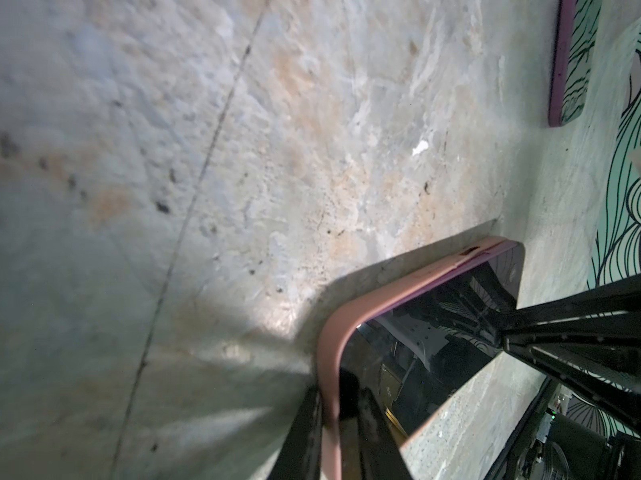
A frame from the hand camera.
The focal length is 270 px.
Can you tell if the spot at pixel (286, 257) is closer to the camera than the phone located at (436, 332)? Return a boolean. true
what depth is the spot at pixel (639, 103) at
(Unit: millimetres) 423 millimetres
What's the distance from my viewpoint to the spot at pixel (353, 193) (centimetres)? 9.2 centimetres
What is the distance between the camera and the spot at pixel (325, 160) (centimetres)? 8.3 centimetres
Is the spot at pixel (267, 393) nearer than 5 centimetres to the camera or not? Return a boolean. false
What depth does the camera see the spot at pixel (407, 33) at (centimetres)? 9.6 centimetres
